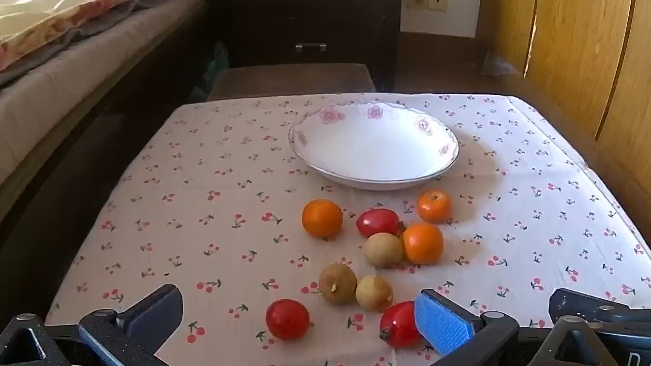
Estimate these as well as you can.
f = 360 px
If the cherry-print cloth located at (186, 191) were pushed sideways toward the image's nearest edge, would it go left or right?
left
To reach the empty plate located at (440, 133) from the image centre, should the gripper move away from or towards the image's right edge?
towards
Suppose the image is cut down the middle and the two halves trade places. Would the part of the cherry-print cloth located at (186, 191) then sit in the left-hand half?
no
